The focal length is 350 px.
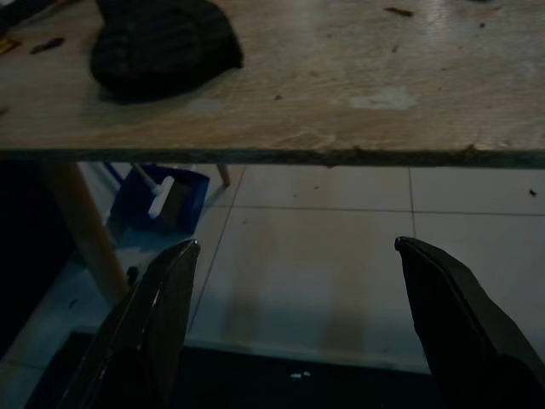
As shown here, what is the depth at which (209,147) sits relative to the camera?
0.663 feet

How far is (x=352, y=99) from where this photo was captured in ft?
0.686

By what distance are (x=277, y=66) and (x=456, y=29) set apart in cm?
12.9

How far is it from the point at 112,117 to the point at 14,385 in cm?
104.9

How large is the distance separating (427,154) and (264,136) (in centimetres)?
8.8

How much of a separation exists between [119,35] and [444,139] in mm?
233

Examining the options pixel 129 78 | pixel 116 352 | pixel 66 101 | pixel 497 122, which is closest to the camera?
pixel 116 352

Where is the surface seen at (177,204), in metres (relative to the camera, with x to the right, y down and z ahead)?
(-0.324, 0.018, 1.165)

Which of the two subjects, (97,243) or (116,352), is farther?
(97,243)

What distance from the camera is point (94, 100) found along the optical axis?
0.275 m

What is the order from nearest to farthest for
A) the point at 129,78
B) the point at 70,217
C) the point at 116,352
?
the point at 116,352 < the point at 129,78 < the point at 70,217

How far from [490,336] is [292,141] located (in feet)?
0.470

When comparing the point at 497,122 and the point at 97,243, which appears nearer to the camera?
the point at 497,122

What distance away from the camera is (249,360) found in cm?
85.2

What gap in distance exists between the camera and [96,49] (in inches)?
9.65

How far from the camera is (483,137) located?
17.0cm

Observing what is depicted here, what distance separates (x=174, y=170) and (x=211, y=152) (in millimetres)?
1036

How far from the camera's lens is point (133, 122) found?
239 mm

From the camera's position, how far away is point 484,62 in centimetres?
21.1

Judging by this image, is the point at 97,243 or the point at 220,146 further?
the point at 97,243

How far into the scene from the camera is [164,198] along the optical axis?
112.5 centimetres

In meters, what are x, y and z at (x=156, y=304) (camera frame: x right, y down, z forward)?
(-0.026, 0.023, 0.075)

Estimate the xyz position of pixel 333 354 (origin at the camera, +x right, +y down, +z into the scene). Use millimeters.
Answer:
(144, 371, 824)
